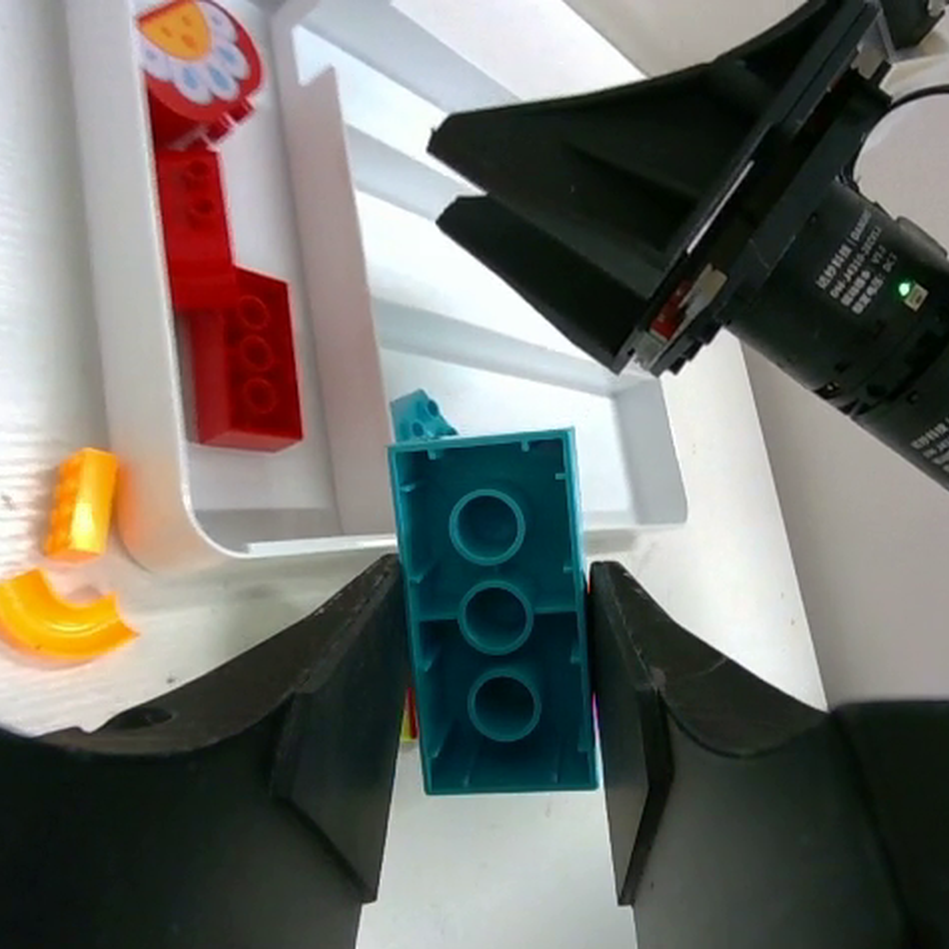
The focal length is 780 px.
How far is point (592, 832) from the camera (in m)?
0.409
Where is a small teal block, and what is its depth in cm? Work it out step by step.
Position in the image: (488, 504)
Endpoints: (480, 438), (508, 790)
Apparent size = √((508 - 480)² + (790 - 438)²) = 353 px
Physical size ≈ 6.1 cm
Distance from the camera = focal length × physical size / apparent size = 780 × 6.1 / 353 = 13.5 cm
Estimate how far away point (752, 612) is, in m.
0.653
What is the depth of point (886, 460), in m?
0.757
